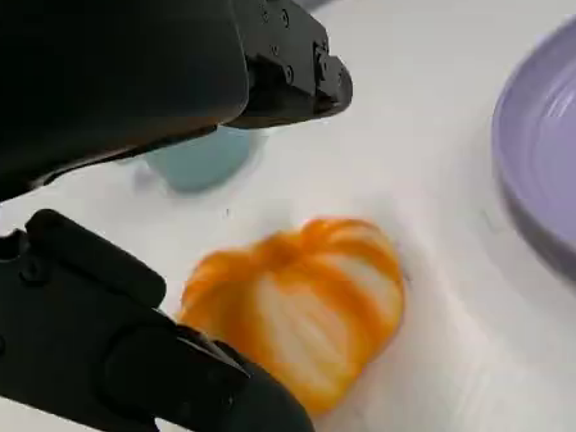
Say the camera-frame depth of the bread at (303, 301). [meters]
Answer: 0.194 meters
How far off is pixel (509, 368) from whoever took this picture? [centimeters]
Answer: 19.2 centimeters
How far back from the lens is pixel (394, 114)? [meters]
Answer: 0.314 meters
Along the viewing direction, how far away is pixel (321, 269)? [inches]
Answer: 8.0 inches
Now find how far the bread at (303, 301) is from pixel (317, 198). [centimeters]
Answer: 10.9 centimeters
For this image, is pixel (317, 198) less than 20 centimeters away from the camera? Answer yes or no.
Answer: no
